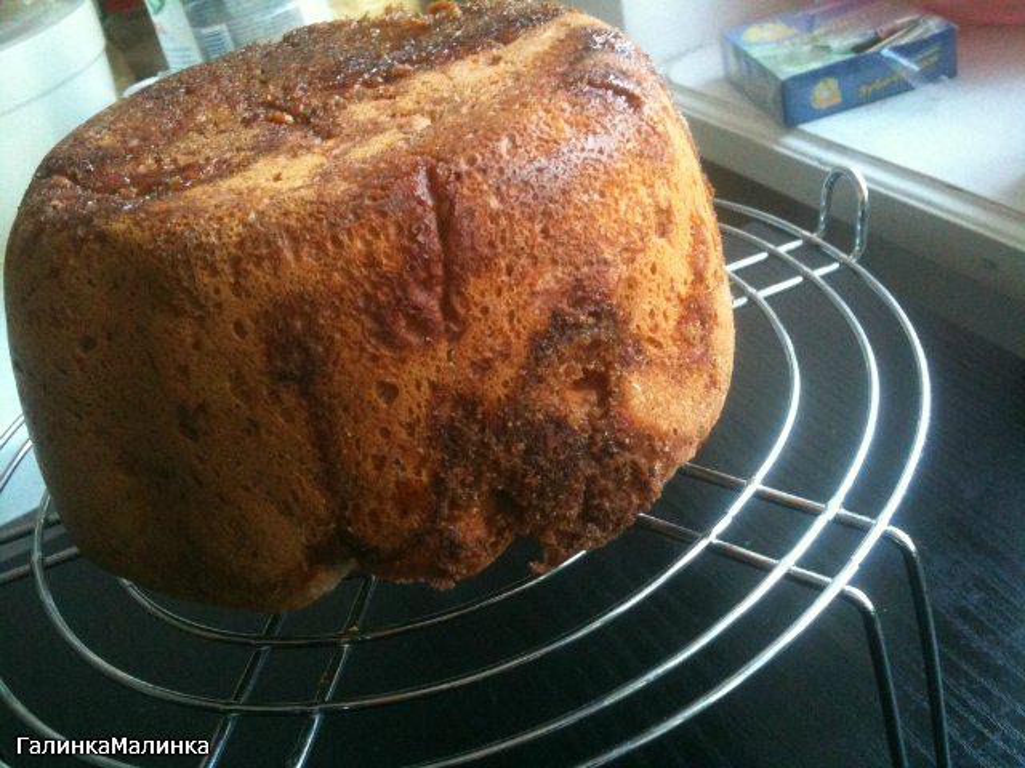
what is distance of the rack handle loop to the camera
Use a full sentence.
The camera is separated from the rack handle loop by 0.57 meters.
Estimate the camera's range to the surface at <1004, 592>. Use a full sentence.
The depth at the surface at <1004, 592> is 0.50 meters.
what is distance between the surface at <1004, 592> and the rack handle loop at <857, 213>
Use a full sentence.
The straight-line distance between the surface at <1004, 592> and the rack handle loop at <857, 213> is 0.16 meters.
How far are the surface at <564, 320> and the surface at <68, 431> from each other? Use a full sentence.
The surface at <68, 431> lies at a distance from the surface at <564, 320> of about 0.15 meters.
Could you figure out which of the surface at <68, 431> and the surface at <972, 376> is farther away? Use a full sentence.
Looking at the surface at <68, 431> and the surface at <972, 376>, the one further back is the surface at <972, 376>.
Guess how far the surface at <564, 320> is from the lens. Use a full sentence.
The camera sees the surface at <564, 320> at a depth of 0.41 meters.
